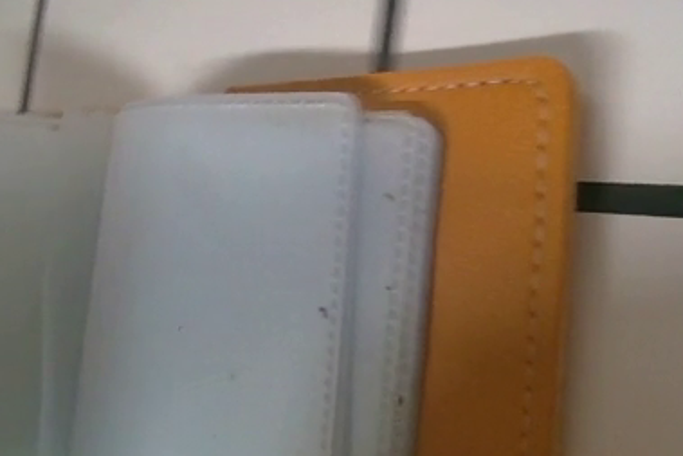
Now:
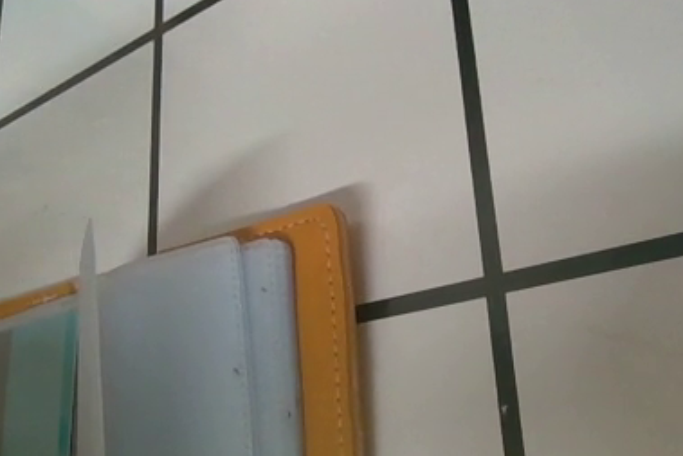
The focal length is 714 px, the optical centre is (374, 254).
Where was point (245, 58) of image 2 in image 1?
out of view
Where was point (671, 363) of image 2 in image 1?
out of view
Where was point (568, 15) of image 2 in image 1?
out of view
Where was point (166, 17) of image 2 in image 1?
out of view
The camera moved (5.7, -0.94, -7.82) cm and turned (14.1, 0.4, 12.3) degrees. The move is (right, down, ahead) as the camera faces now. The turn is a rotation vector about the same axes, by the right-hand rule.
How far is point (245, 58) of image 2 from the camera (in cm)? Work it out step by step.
Match in image 1: out of view, so can't triangulate
Depth ≈ 18.9 cm
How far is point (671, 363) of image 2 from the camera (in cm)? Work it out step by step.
Match in image 1: out of view, so can't triangulate
Depth ≈ 11.3 cm
